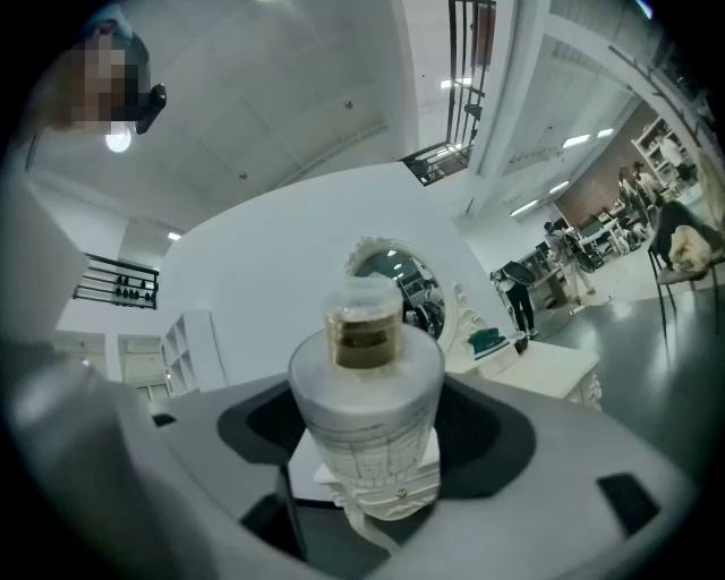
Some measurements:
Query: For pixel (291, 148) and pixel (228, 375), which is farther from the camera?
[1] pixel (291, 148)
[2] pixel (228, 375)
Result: [1] pixel (291, 148)
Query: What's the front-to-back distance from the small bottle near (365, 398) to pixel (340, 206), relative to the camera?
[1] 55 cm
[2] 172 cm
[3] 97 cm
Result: [3] 97 cm
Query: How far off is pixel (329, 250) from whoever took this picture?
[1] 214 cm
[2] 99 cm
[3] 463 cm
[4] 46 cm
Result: [2] 99 cm
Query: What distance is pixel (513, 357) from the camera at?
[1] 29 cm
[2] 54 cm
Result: [2] 54 cm
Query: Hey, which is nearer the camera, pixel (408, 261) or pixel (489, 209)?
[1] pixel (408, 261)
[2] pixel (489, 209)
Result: [1] pixel (408, 261)
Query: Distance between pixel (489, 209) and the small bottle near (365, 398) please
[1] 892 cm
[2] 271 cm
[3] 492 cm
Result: [3] 492 cm
